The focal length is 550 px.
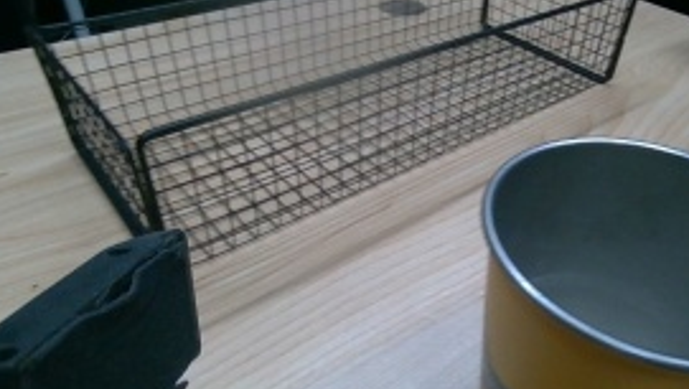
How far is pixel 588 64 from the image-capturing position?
461 millimetres

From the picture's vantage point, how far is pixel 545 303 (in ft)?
0.365

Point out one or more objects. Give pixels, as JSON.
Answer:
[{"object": "yellow cup", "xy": [608, 331]}, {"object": "basket", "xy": [316, 100]}]

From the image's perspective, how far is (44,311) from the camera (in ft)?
0.219

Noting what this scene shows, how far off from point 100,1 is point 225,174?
196.4 cm

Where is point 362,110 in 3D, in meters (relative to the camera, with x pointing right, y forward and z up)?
(0.014, 0.400, 0.060)

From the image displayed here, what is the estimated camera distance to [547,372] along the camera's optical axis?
124mm

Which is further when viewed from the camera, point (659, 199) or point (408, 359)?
point (408, 359)

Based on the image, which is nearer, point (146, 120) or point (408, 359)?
point (408, 359)

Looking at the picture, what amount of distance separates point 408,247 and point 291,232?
63mm

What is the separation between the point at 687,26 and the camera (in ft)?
1.756

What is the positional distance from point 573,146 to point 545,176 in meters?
0.012

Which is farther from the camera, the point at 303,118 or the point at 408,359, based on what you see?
the point at 303,118

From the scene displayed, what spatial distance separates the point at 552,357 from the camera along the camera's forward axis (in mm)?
118

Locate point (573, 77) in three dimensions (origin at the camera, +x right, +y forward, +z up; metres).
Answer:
(0.191, 0.445, 0.098)

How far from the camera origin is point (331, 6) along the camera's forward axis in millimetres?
571

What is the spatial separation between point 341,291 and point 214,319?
2.34 inches

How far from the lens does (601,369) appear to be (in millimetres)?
110
